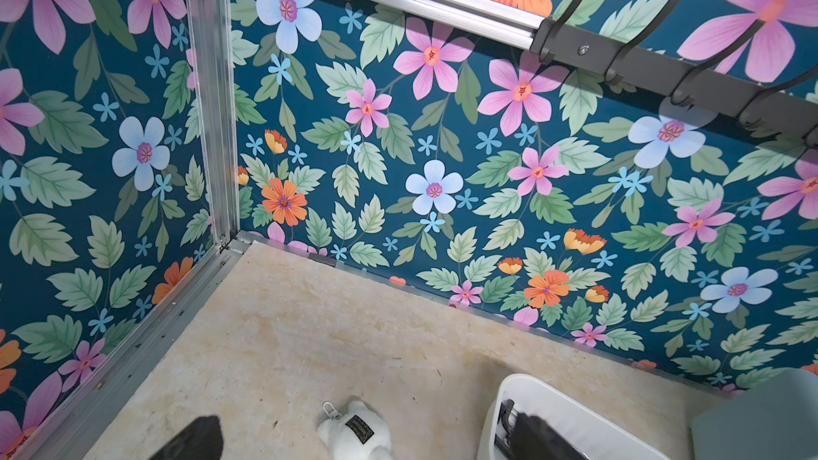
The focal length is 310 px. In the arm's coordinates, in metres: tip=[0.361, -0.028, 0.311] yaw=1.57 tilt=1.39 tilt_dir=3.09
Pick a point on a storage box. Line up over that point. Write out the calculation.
Storage box: pixel (570, 409)
Spot straight below the gripper: below the picture
Offset right in the picture ≈ 0.322 m
Offset up in the picture ≈ 0.161 m
Picture right, in the arm's axes = (cos(yaw), sin(yaw)) = (cos(1.57), sin(1.57)) = (0.001, 1.000)
Picture up, in the arm's axes = (-sin(yaw), cos(yaw)) = (-1.000, 0.001)
Move = offset right * picture right + offset up * picture up = 0.322 * (0.001, 1.000) + 0.161 * (-1.000, 0.001) = (-0.161, 0.322) m
Goal = tip + move = (0.361, -0.028) + (-0.161, 0.322) = (0.200, 0.294) m
Length of the move = sqrt((-0.161)^2 + 0.322^2) = 0.360 m
Lined up before moving (within 0.02 m)? 0.360 >= 0.02, so no
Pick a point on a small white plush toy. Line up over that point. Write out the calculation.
Small white plush toy: pixel (362, 438)
Spot straight below the gripper: below the picture
Offset right in the picture ≈ 0.049 m
Offset up in the picture ≈ 0.109 m
Picture right, in the arm's axes = (cos(yaw), sin(yaw)) = (cos(1.57), sin(1.57)) = (0.001, 1.000)
Picture up, in the arm's axes = (-sin(yaw), cos(yaw)) = (-1.000, 0.001)
Move = offset right * picture right + offset up * picture up = 0.049 * (0.001, 1.000) + 0.109 * (-1.000, 0.001) = (-0.109, 0.049) m
Goal = tip + move = (0.361, -0.028) + (-0.109, 0.049) = (0.252, 0.021) m
Length of the move = sqrt((-0.109)^2 + 0.049^2) = 0.120 m
Lined up before moving (within 0.02 m)? 0.120 >= 0.02, so no
